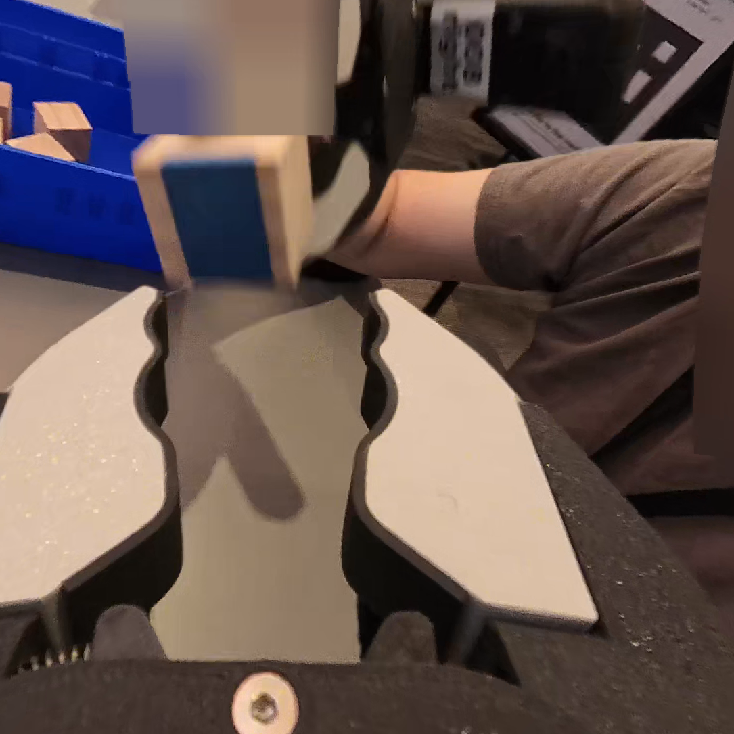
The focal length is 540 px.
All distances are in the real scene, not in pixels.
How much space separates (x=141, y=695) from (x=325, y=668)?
0.057 ft

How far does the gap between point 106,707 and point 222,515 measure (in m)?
0.325

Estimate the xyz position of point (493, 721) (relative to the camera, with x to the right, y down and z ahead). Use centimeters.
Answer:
(1.0, 3.1, 5.4)

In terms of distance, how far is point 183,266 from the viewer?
0.475ft

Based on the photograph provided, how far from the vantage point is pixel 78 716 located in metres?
0.047

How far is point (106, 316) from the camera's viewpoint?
104 millimetres

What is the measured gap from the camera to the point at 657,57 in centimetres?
72.6

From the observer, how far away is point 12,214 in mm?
360

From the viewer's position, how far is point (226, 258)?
14.3 cm

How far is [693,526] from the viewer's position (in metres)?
0.365

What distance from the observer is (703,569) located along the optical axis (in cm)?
35.6

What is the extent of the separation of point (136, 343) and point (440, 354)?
0.058m

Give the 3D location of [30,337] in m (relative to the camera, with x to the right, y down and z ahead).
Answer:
(-0.243, -0.022, 0.356)

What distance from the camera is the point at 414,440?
0.288 ft

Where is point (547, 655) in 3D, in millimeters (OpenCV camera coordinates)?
(18, 30, 64)
